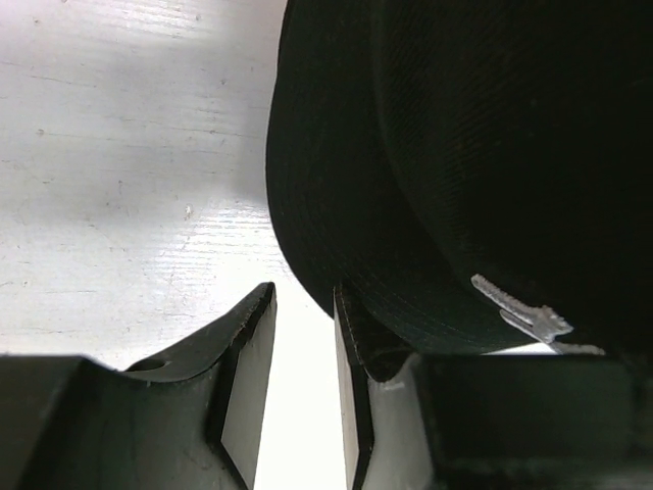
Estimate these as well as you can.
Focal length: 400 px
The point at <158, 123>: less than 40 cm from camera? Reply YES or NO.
YES.
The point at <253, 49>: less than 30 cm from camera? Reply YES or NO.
YES.
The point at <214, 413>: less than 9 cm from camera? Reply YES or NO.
YES.
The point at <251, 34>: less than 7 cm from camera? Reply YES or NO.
NO.
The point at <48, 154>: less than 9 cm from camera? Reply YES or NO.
NO.
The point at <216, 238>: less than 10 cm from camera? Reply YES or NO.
NO.
